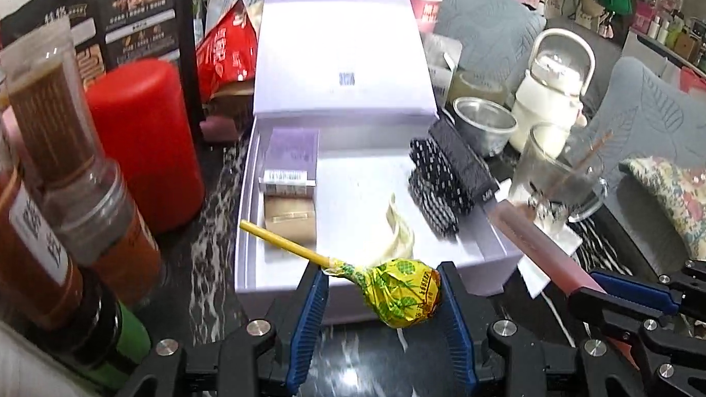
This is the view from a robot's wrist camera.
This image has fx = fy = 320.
Width across the purple carton, please.
A) 3.4 cm B) 5.0 cm C) 1.7 cm D) 2.4 cm
Answer:
B
What's the depth of the yellow-wrapped lollipop in this frame?
A) 10.2 cm B) 18.0 cm C) 5.8 cm
Answer:
A
what depth is the red canister located at 138,106 at
A) 9.7 cm B) 18.4 cm
Answer:
B
